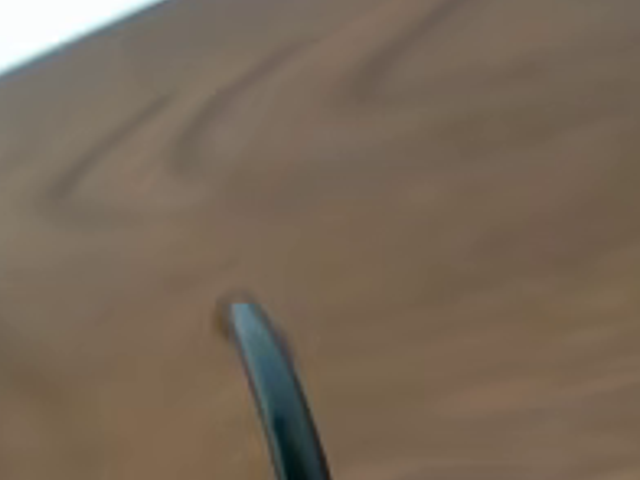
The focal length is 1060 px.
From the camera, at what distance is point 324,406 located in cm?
47.4

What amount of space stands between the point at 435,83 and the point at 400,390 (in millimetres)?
143

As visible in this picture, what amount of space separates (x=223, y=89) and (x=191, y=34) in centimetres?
4.7

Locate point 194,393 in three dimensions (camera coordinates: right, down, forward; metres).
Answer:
(-0.061, 0.075, 0.512)

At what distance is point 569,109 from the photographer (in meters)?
0.455

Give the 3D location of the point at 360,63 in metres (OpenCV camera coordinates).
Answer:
(0.020, -0.086, 0.520)

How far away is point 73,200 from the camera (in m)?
0.595

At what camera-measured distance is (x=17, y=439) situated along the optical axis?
56.4 cm

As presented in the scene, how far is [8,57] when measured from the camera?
66.0cm

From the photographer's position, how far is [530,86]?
0.469 metres

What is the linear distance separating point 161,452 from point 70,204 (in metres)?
0.162

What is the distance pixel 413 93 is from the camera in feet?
1.639

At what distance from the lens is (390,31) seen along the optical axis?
0.518 m

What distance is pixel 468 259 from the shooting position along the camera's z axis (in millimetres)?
459

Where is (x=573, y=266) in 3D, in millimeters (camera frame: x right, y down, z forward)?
(103, 11, 434)
